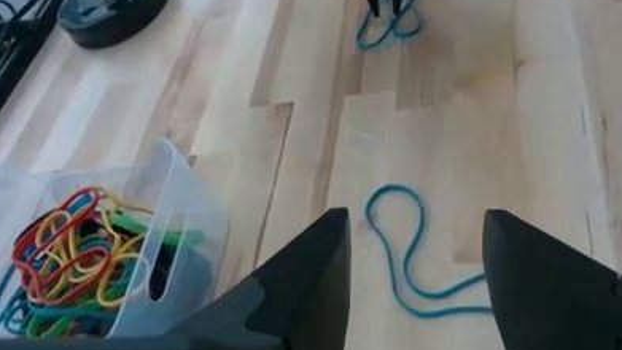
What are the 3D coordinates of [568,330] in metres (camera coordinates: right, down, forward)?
(0.035, 0.021, 0.068)

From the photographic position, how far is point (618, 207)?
27.9cm

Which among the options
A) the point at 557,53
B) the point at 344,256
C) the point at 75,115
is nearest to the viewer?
the point at 344,256

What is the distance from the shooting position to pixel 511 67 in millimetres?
359

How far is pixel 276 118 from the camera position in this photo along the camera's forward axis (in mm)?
424

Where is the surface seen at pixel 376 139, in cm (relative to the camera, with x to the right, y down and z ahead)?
(4.8, -2.6, 37.3)

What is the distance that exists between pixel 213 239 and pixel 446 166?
0.561 ft

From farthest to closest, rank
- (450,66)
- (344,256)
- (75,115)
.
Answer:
1. (75,115)
2. (450,66)
3. (344,256)

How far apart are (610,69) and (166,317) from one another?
325mm

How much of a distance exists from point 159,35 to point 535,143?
407 mm

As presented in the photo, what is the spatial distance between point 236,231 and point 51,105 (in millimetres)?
302

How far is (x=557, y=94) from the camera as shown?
33.2cm

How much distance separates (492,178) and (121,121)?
1.135 ft

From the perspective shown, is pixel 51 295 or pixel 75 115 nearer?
pixel 51 295

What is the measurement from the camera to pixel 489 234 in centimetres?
10.1

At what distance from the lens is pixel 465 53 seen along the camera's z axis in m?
0.382

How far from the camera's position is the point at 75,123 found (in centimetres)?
52.7

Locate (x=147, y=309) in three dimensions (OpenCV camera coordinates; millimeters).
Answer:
(-88, 72, 296)

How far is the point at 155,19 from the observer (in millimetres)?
579

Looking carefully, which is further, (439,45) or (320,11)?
(320,11)

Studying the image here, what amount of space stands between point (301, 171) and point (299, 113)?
2.21 inches

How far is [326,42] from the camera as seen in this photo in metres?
0.450

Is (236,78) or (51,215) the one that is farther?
(236,78)
